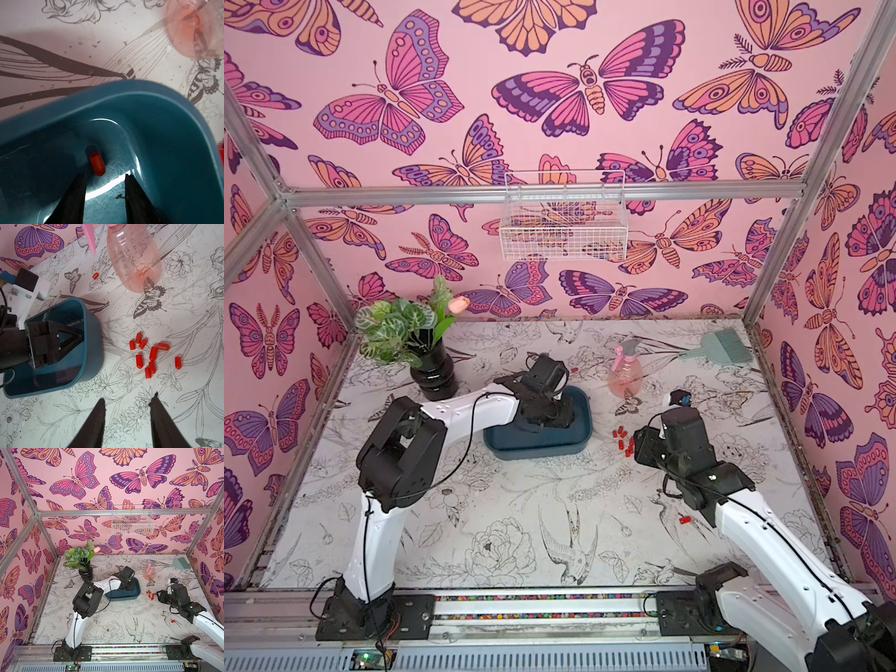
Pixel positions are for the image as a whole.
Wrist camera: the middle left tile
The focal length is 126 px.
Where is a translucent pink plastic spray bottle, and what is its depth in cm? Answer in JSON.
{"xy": [133, 262], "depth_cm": 20.2}
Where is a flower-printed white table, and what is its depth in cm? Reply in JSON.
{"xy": [223, 379], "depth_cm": 17.5}
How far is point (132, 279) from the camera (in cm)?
22.8
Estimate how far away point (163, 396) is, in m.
0.20
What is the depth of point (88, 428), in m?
0.07
